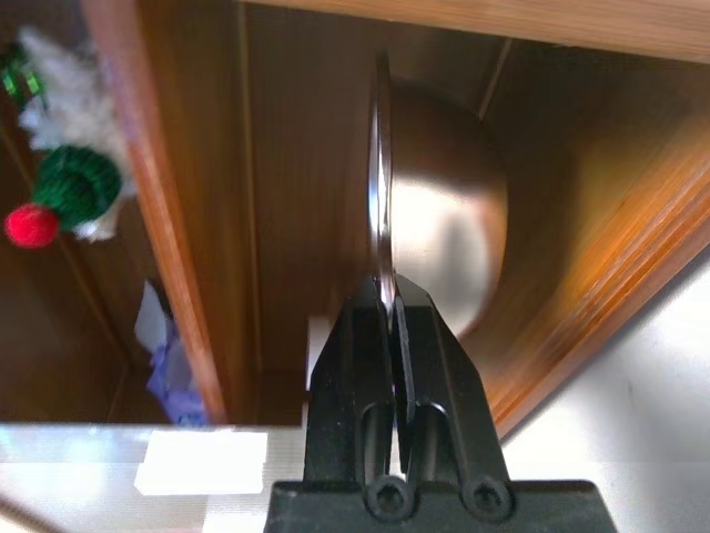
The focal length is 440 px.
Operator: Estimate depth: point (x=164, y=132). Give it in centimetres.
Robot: 13.1 cm
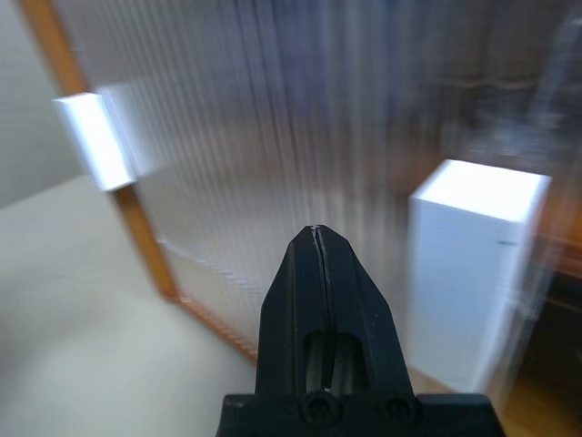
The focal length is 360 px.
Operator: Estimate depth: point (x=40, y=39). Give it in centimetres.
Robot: 19.6 cm
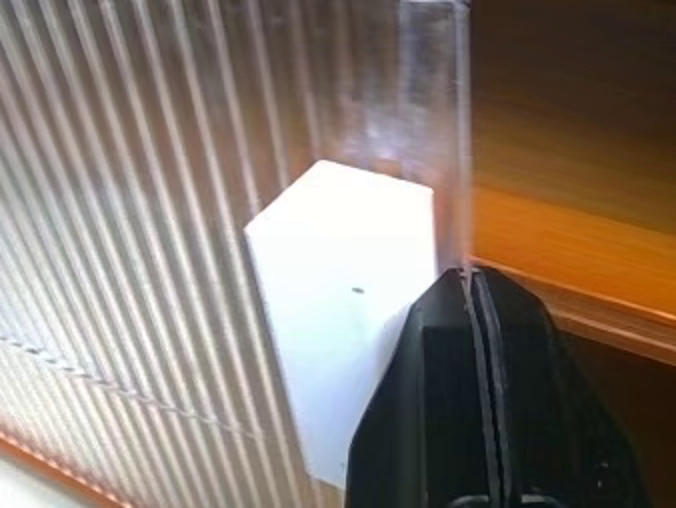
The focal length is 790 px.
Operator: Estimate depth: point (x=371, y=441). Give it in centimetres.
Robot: 7.7 cm
